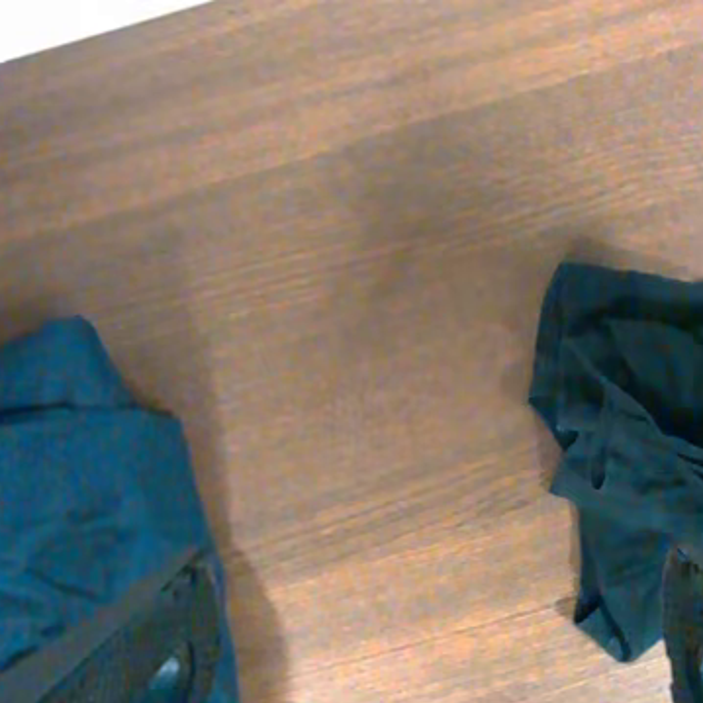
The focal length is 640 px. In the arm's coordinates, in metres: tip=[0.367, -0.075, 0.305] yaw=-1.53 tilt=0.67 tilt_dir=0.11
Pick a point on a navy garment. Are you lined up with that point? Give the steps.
Navy garment: pixel (4, 480)
Spot straight below the gripper: (470, 509)
Error right in the picture ≈ -0.268 m
Error up in the picture ≈ 0.015 m
Picture right, in the arm's axes = (cos(yaw), sin(yaw)) = (cos(-1.53), sin(-1.53)) = (0.041, -0.999)
Picture up, in the arm's axes = (-sin(yaw), cos(yaw)) = (0.999, 0.041)
Move = error right * picture right + error up * picture up = -0.268 * (0.041, -0.999) + 0.015 * (0.999, 0.041) = (0.004, 0.268) m
New position = tip + move = (0.367, -0.075) + (0.004, 0.268) = (0.371, 0.193) m
Distance to move = sqrt(0.004^2 + 0.268^2) = 0.268 m
Lined up (within 0.02 m)? 0.268 >= 0.02, so no
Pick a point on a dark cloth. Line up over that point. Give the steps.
Dark cloth: pixel (662, 480)
Spot straight below the gripper: (470, 509)
Error right in the picture ≈ 0.116 m
Error up in the picture ≈ 0.018 m
Picture right, in the arm's axes = (cos(yaw), sin(yaw)) = (cos(-1.53), sin(-1.53)) = (0.041, -0.999)
Picture up, in the arm's axes = (-sin(yaw), cos(yaw)) = (0.999, 0.041)
Move = error right * picture right + error up * picture up = 0.116 * (0.041, -0.999) + 0.018 * (0.999, 0.041) = (0.023, -0.115) m
New position = tip + move = (0.367, -0.075) + (0.023, -0.115) = (0.390, -0.190) m
Distance to move = sqrt(0.023^2 + (-0.115)^2) = 0.117 m
Lined up before the move (within 0.02 m)? 0.117 >= 0.02, so no
